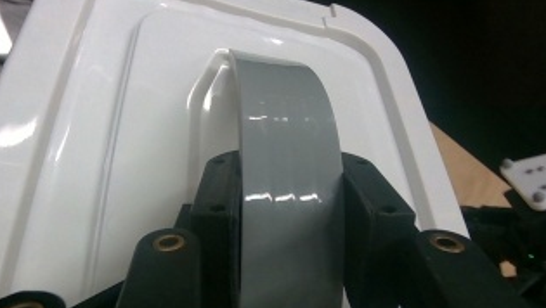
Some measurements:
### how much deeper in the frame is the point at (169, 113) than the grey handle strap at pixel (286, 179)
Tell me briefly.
Around 5.9 centimeters, I think.

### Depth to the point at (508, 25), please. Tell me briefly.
105.1 centimeters from the camera.

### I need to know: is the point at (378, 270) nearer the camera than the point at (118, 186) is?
yep

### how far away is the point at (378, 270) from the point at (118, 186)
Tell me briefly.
Looks like 8.1 centimeters.

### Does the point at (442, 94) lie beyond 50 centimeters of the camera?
yep

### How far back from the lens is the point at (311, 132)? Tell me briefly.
Maybe 9.4 centimeters.

